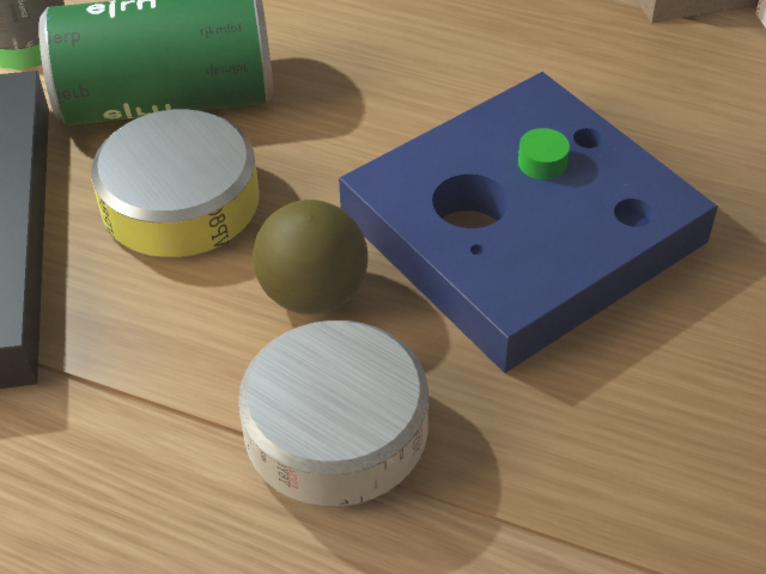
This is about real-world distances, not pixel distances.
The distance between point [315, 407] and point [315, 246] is 8.2 centimeters.
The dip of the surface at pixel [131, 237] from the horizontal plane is 90°.
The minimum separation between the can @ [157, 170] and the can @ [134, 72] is 1.3 centimeters.
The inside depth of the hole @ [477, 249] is 0.3 centimeters.
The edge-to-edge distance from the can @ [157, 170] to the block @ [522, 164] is 4.4 centimeters.
